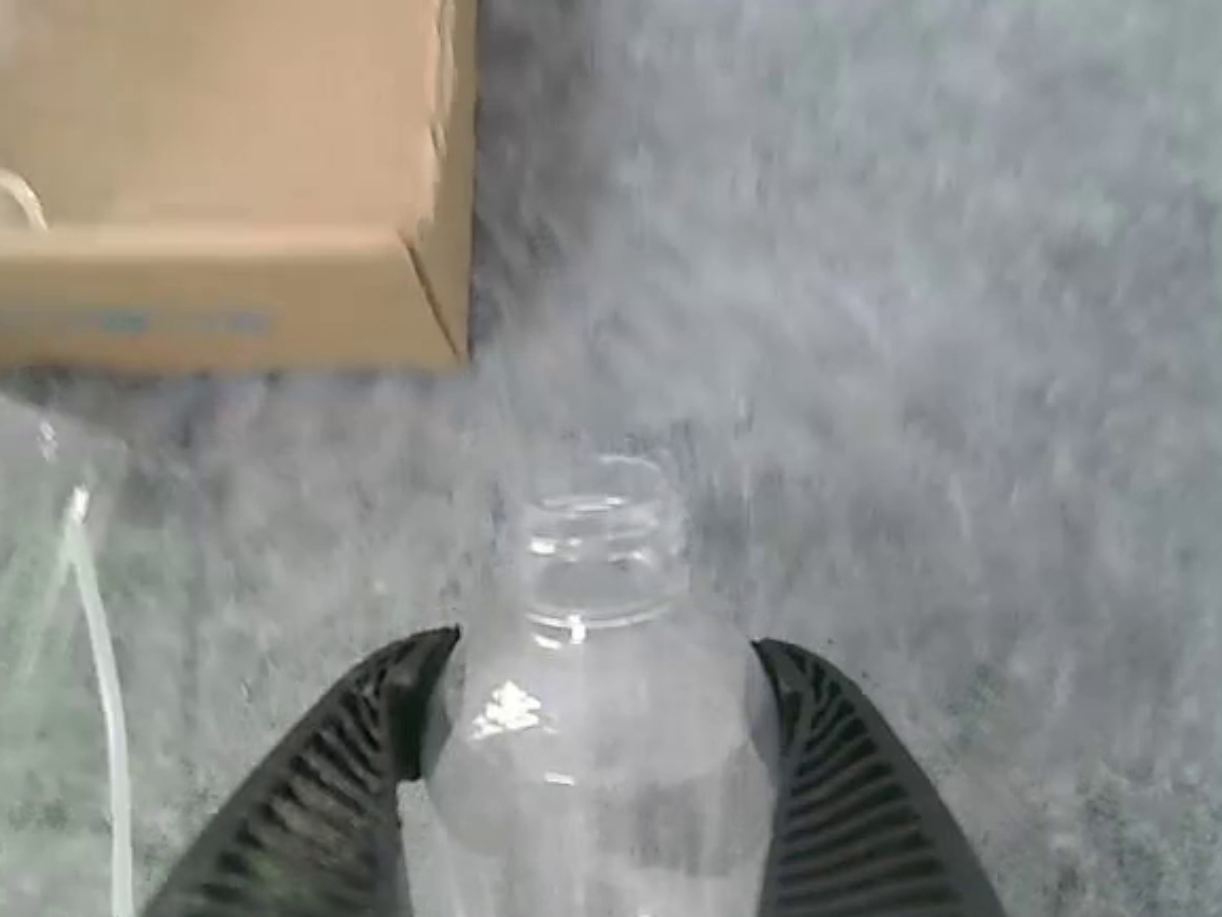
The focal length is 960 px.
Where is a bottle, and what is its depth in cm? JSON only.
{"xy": [604, 742], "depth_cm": 11.7}
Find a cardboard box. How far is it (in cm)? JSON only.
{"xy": [250, 168], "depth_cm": 21.7}
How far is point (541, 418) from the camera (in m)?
0.201
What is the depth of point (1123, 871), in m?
0.178
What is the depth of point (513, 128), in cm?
21.5
